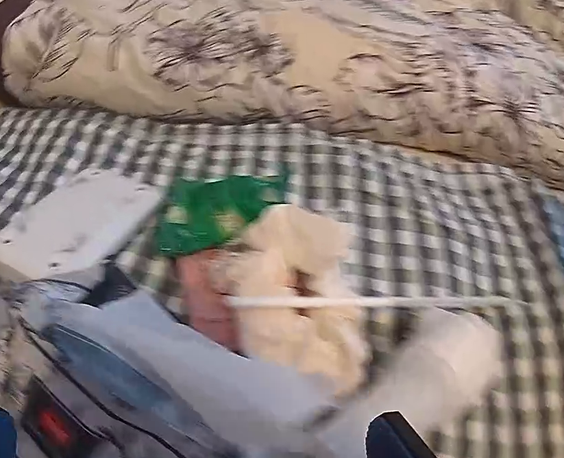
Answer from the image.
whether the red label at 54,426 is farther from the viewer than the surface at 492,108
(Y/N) N
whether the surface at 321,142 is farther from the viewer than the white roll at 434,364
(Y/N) Y
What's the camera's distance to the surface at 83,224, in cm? Looks like 21.9 centimeters.
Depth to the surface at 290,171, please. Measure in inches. Approximately 11.8 inches.
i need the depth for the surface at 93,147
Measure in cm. The depth is 30.0 centimeters.
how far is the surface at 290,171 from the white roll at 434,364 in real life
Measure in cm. The distance is about 17.5 centimeters.
